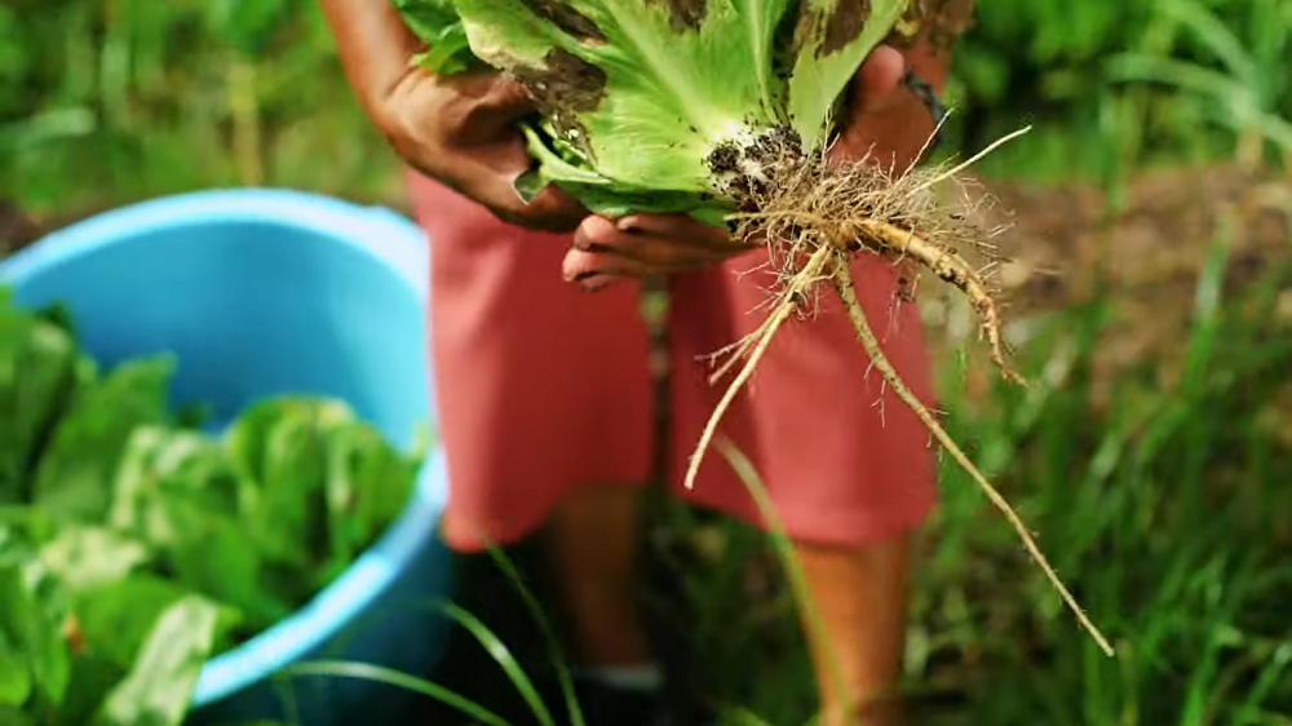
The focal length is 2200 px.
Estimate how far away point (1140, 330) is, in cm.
209.1
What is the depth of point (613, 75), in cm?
124.1
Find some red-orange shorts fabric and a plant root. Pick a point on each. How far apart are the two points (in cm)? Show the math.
Red-orange shorts fabric: pixel (596, 388), depth ≈ 169.4 cm
Plant root: pixel (823, 248), depth ≈ 124.2 cm
Gap across the image ≈ 16.2 cm
Depth gap = 169.4 − 124.2 = 45.2 cm
Straight-line distance = √(gap across the image² + depth gap²) = √(16.2² + 45.2²) = 48.0 cm
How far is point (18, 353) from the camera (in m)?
1.936
